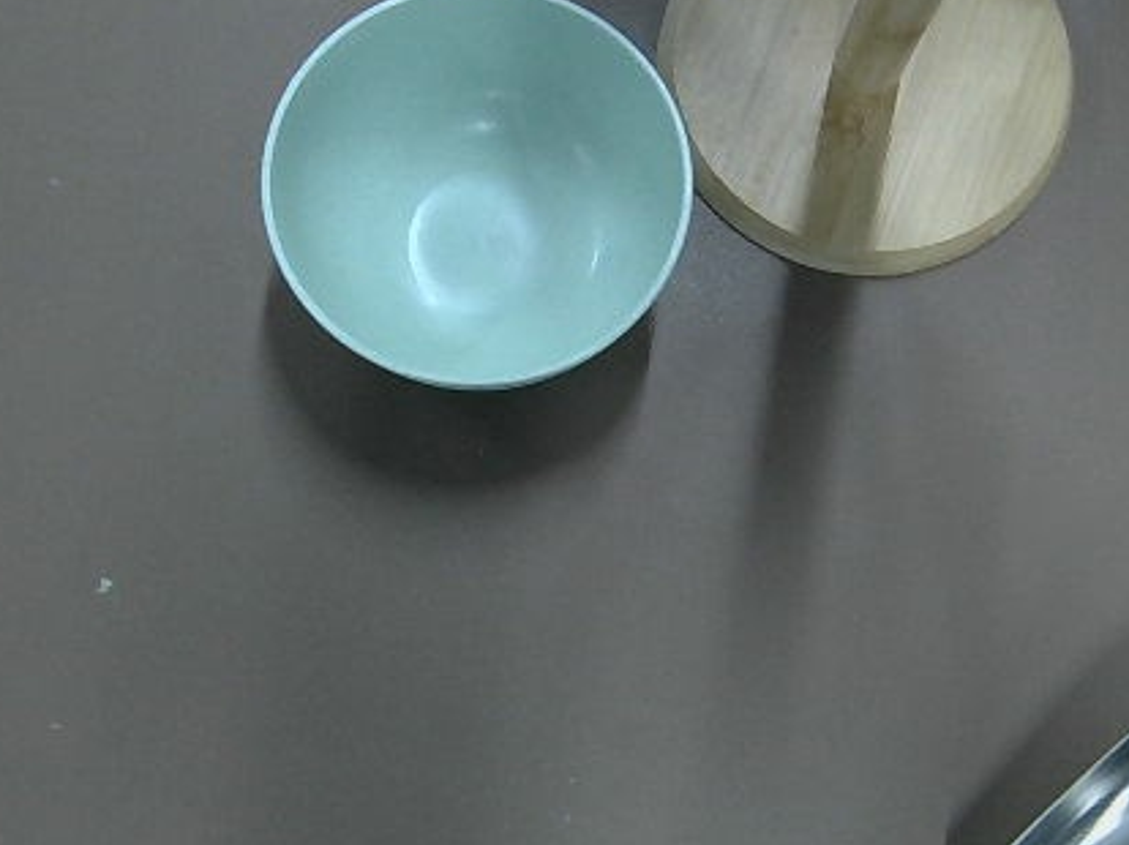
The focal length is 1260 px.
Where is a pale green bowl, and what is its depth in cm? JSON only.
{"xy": [475, 167], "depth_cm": 44.1}
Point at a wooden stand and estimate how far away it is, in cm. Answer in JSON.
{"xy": [863, 44], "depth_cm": 42.0}
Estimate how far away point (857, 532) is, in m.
0.433
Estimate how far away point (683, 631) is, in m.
0.426
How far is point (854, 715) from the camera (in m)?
0.423
